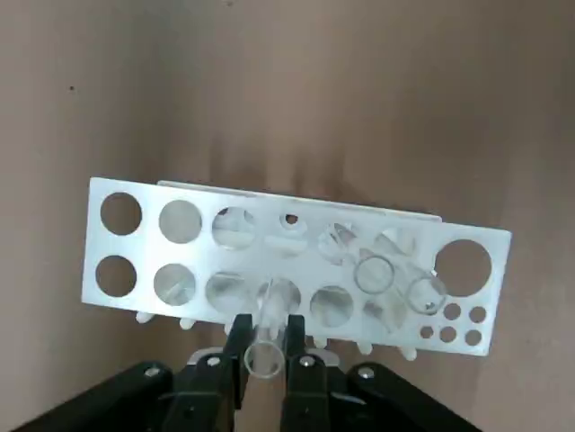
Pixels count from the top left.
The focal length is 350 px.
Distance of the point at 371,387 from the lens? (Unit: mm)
About 96 millimetres.

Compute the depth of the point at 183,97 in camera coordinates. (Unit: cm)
About 27.0 centimetres.

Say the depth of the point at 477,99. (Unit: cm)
About 26.3 centimetres.

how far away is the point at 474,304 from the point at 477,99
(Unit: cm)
About 16.5 centimetres.

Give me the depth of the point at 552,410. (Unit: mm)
About 286 millimetres.

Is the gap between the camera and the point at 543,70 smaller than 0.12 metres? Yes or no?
No.

